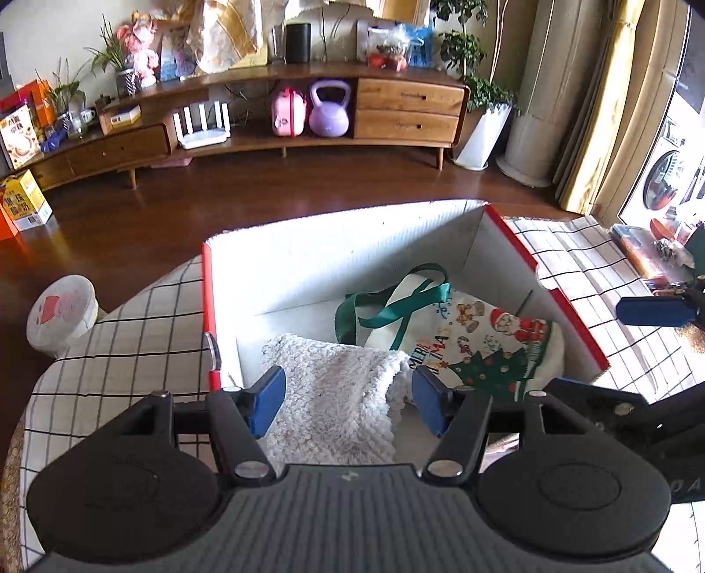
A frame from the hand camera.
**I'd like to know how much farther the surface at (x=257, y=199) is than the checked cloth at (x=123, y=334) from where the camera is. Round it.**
103 cm

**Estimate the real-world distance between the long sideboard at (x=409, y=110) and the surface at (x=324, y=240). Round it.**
129 cm

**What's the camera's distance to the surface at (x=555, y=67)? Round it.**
107 cm

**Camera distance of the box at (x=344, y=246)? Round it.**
30 cm

